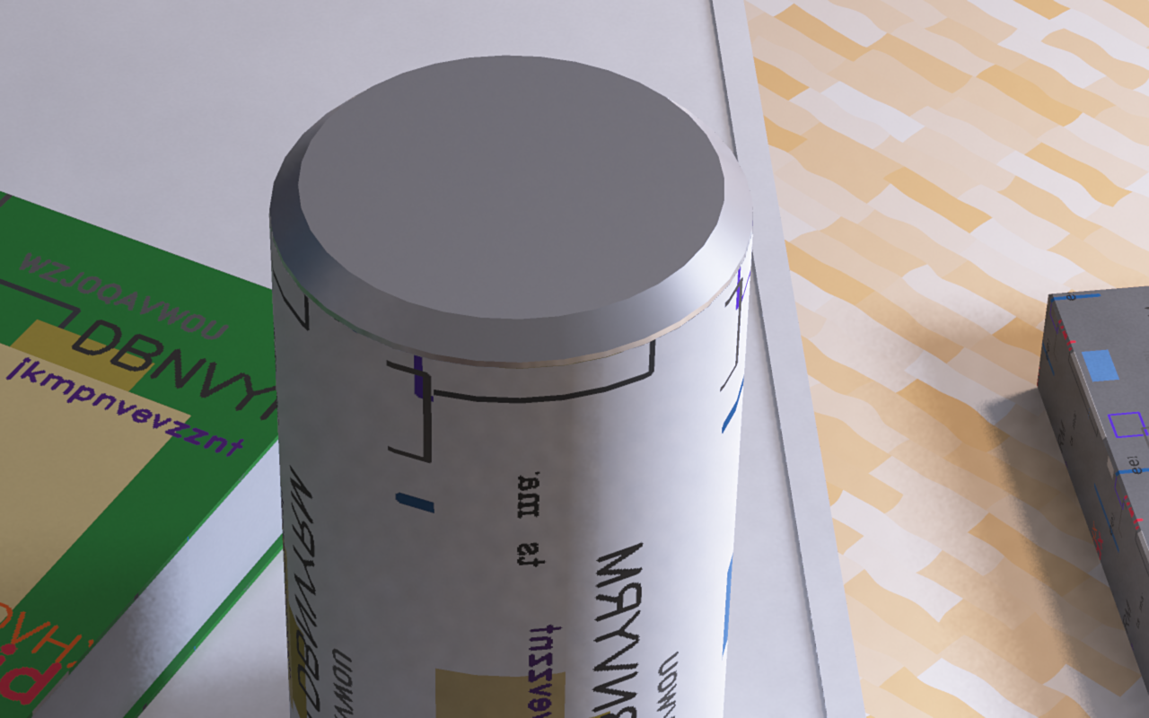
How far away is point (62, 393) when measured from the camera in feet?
2.107

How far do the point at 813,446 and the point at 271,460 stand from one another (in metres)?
0.097

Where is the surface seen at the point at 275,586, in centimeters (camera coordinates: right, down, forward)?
(-4.9, 3.8, 64.5)

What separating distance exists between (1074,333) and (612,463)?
1.577 feet

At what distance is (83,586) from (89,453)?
0.101 feet

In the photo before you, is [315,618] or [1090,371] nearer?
[315,618]

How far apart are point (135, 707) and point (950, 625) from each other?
0.370m

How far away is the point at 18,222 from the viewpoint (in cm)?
67.6

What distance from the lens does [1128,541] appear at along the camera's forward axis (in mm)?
943

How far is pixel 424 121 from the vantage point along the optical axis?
54.1 cm

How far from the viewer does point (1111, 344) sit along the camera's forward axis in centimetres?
98.6

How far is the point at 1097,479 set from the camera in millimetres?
968

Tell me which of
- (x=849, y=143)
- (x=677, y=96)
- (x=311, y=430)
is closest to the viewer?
(x=311, y=430)

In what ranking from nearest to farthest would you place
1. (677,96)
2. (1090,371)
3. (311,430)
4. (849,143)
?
(311,430)
(677,96)
(1090,371)
(849,143)

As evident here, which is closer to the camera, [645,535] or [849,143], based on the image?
[645,535]

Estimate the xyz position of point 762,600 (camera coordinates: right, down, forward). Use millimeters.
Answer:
(31, 40, 645)

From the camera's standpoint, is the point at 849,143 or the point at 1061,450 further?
the point at 849,143

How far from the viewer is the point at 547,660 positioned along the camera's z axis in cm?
54.5

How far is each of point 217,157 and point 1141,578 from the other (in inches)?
11.81

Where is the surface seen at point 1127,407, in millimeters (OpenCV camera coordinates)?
(137, 12, 968)

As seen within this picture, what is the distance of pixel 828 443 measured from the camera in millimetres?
1004

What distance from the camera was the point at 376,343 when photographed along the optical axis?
51.3cm

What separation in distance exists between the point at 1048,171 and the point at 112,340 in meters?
0.490
